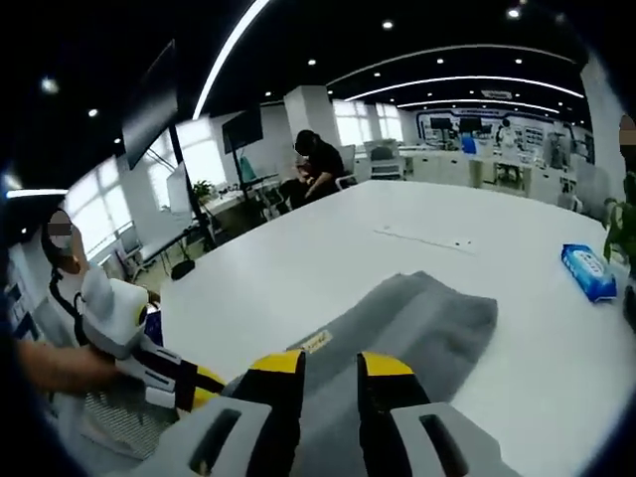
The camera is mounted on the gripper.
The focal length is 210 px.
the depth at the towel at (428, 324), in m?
0.226 m

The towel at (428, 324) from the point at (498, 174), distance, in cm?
465.9 cm

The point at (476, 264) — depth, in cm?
32.7 cm

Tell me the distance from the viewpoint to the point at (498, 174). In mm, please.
2969 mm

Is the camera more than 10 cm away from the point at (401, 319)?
yes

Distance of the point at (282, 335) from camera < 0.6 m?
yes

